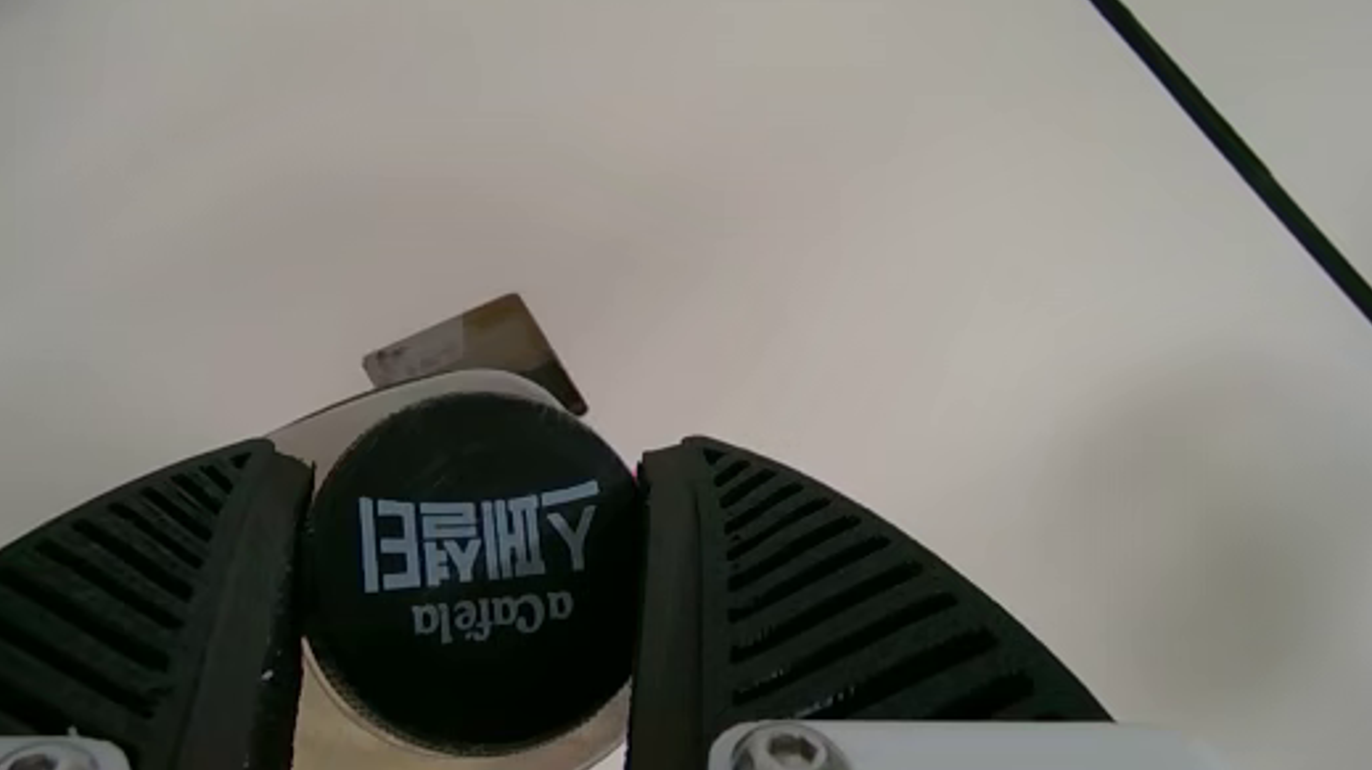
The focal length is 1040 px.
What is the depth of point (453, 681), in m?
0.110
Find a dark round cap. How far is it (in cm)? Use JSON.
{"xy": [474, 530], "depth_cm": 11.2}
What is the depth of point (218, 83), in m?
0.377
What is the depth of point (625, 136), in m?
0.409
